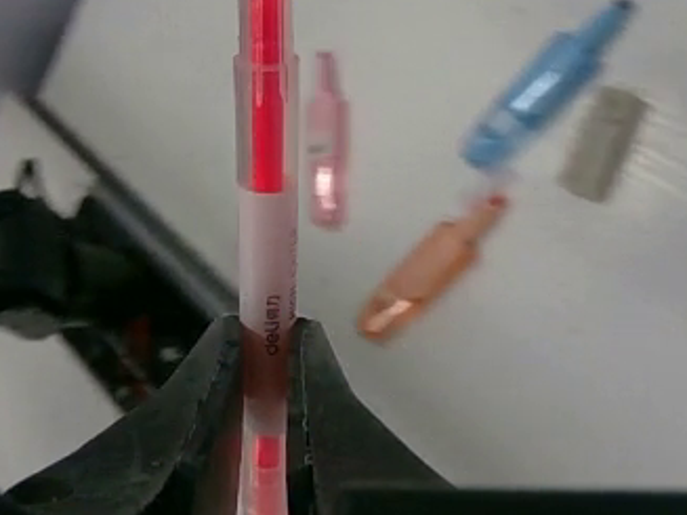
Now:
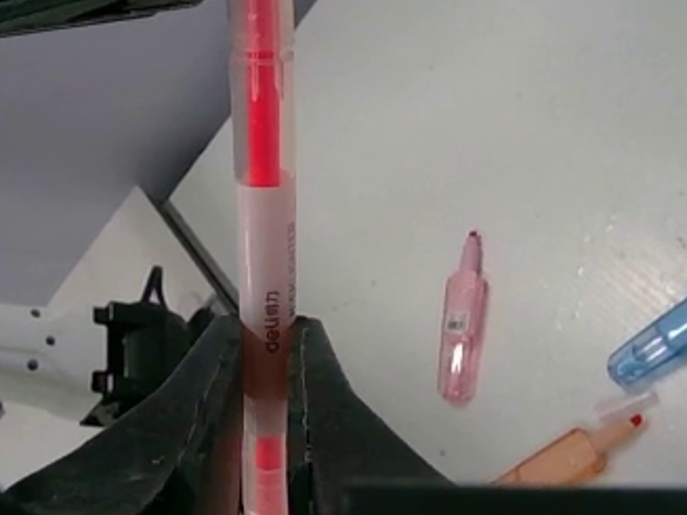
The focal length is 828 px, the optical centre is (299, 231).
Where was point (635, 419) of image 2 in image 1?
[496, 200]
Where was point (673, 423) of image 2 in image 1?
[532, 195]
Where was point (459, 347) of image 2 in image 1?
[324, 171]
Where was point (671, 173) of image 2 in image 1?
out of view
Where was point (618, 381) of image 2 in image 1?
[476, 166]
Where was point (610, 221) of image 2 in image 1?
[451, 8]
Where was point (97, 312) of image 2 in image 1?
out of view
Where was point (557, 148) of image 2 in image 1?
out of view
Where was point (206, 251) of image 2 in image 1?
[81, 137]
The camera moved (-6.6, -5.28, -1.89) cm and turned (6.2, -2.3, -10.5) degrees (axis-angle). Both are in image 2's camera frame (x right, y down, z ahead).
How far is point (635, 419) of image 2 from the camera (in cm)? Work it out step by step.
In image 1: (496, 200)
Lens distortion: small
With the camera's turn undone = (496, 200) rotated by (-6.2, 2.3, 10.5) degrees = (526, 329)
Parallax in x = 526 - 635 = -109 px
Pixels from centre = 526 - 299 = 227 px
Depth = (focal length × move right - pixels from centre × move ahead) / parallax = (828 × (-6.6) - 227 × (-1.89)) / (-109) = (-5464.8 - (-429.03)) / (-109) = -5035.77 / (-109) = 46.2 cm
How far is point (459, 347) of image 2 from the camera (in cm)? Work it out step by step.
In image 1: (324, 171)
Lens distortion: small
With the camera's turn undone = (324, 171) rotated by (-6.2, 2.3, 10.5) degrees = (359, 269)
Parallax in x = 359 - 459 = -100 px
Pixels from centre = 359 - 299 = 60 px
Depth = (focal length × move right - pixels from centre × move ahead) / parallax = (828 × (-6.6) - 60 × (-1.89)) / (-100) = (-5464.8 - (-113.4)) / (-100) = -5351.4 / (-100) = 53.5 cm
